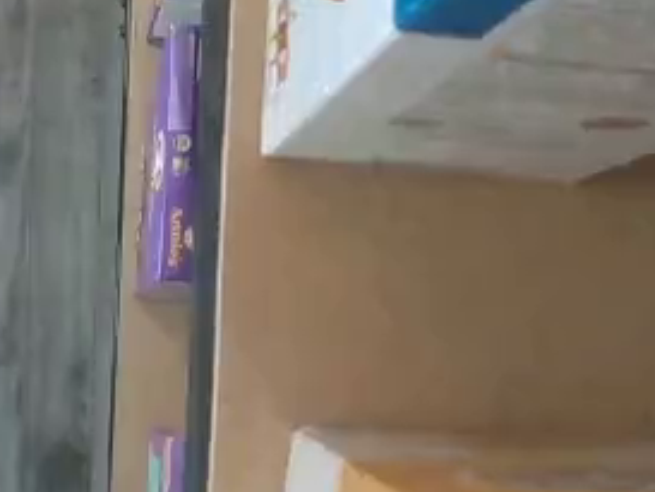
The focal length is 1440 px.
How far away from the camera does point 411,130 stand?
0.269m

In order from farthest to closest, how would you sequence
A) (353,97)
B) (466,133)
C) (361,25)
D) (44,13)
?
1. (44,13)
2. (466,133)
3. (353,97)
4. (361,25)

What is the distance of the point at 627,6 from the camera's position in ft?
0.561

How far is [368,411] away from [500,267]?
45 mm

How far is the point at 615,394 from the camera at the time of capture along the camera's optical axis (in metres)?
0.332

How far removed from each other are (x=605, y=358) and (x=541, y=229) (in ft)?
0.110

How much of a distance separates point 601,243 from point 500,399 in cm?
4.3

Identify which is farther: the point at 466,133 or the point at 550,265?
the point at 550,265

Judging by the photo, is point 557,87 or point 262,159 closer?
point 557,87

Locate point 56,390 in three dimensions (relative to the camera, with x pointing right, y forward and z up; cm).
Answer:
(-19.1, 101.9, -10.1)

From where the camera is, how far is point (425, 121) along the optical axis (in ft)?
0.850

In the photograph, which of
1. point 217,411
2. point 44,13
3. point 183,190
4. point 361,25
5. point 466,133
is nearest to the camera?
point 361,25

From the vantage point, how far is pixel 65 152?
1.033 m

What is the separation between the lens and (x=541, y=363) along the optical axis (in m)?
0.329

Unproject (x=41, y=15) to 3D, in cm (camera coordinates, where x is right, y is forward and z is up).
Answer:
(-20.3, 103.8, 16.4)

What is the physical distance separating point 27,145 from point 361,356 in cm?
74.6

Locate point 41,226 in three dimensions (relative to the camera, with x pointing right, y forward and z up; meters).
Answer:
(-0.202, 1.026, 0.013)

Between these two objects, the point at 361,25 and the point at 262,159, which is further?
the point at 262,159

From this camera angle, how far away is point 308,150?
0.304 m

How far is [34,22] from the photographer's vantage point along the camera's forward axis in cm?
103.6

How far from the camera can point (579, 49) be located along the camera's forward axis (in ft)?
0.637

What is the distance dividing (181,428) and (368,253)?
2.160ft

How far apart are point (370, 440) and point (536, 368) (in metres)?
0.064
